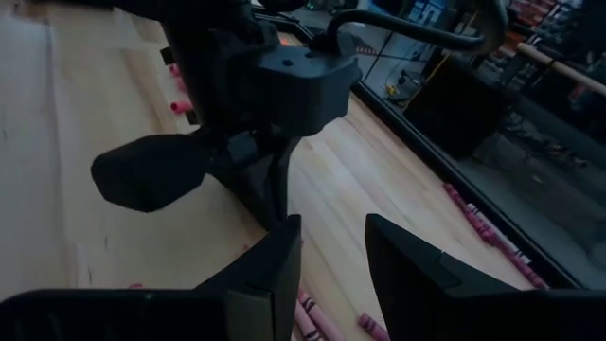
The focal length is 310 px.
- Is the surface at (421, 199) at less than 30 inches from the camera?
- yes
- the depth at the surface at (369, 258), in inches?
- about 3.9 inches
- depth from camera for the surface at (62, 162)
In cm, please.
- about 22.9 centimeters
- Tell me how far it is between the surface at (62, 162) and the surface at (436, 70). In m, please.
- about 2.363 meters
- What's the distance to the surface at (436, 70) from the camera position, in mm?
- about 2186 millimeters
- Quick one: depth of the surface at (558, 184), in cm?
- about 252.4 centimeters
